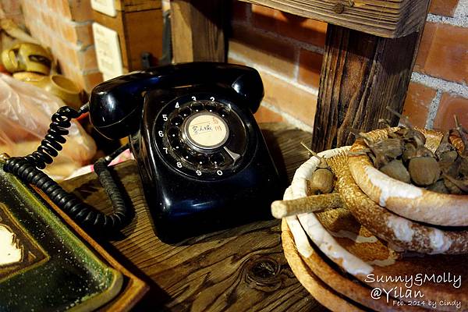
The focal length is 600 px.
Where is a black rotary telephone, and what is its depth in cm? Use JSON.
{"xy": [175, 149], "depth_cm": 75.9}
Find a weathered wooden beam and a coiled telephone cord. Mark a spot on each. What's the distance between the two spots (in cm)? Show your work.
Weathered wooden beam: pixel (360, 84), depth: about 74.9 cm
Coiled telephone cord: pixel (61, 194), depth: about 72.7 cm
Gap in the image plane: about 39.0 cm
Depth gap = 74.9 - 72.7 = 2.2 cm
Total distance = sqrt(gap in the image plane^2 + depth gap^2) = sqrt(39.0^2 + 2.2^2) = 39.1 cm
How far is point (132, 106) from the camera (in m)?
0.800
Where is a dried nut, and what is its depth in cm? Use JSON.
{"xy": [423, 171], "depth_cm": 56.9}
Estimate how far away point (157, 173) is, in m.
0.734
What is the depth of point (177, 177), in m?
0.733
